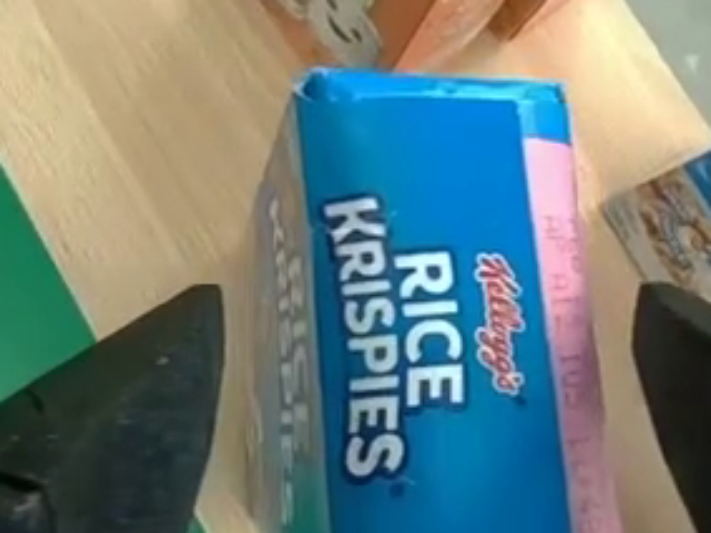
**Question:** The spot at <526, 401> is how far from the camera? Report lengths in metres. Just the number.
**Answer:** 0.101

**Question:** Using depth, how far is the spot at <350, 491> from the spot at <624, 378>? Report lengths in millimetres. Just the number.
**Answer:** 165

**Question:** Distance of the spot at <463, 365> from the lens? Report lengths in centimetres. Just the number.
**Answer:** 10.1

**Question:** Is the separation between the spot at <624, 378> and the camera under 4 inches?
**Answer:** no

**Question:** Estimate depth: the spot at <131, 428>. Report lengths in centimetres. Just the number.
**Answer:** 7.7

